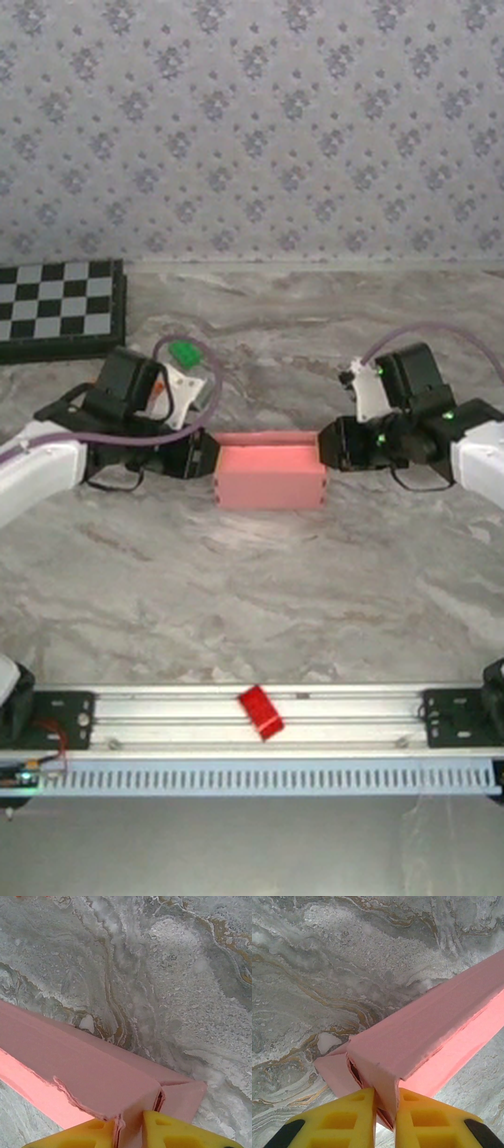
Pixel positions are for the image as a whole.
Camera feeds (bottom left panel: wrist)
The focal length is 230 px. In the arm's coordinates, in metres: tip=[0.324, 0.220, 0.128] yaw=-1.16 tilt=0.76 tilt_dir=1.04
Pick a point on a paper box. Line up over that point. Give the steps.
Paper box: pixel (55, 1065)
Spot straight below the gripper: (195, 1096)
Error right in the image ~ -0.023 m
Error up in the image ~ 0.023 m
Image right, in the arm's axes = (cos(yaw), sin(yaw)) = (cos(-1.16), sin(-1.16)) = (0.399, -0.917)
Image up, in the arm's axes = (-sin(yaw), cos(yaw)) = (0.917, 0.399)
Move = error right * image right + error up * image up = -0.023 * (0.399, -0.917) + 0.023 * (0.917, 0.399) = (0.012, 0.030) m
New position = tip + move = (0.324, 0.220) + (0.012, 0.030) = (0.336, 0.250) m
Length of the move = sqrt(0.012**2 + 0.030**2) = 0.032 m
Lined up to begin with (within 0.02 m)? 0.032 >= 0.02, so no
